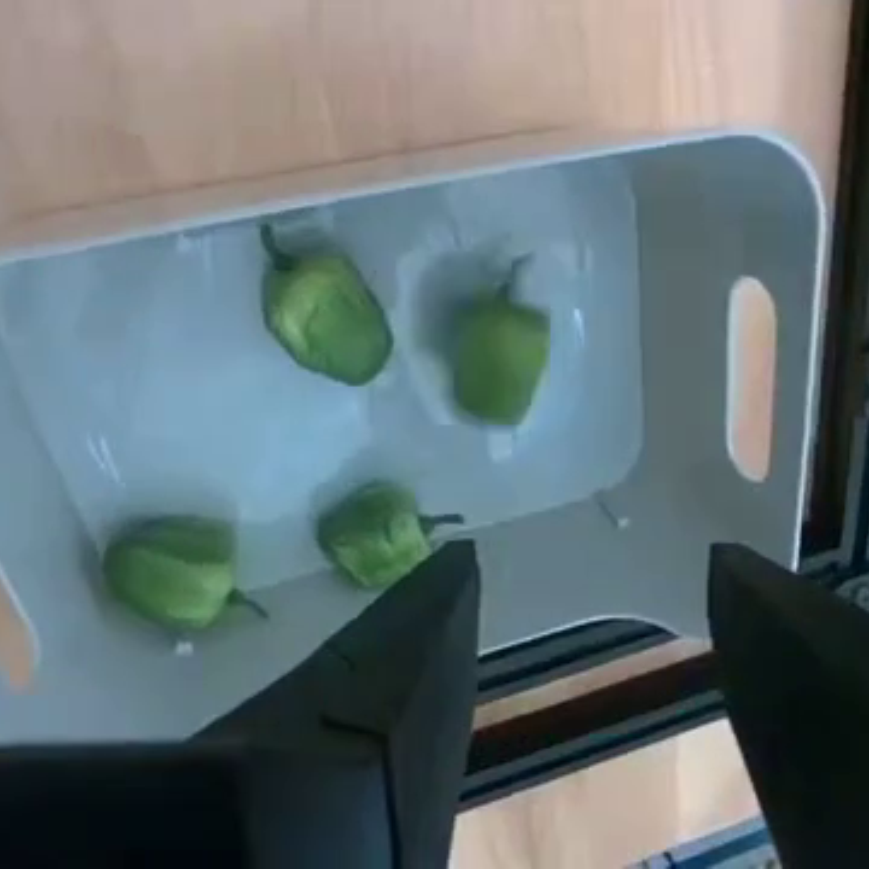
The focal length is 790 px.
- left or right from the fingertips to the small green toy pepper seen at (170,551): Left.
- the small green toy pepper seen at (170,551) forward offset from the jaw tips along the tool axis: 99 millimeters.
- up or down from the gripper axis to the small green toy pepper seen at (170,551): Down.
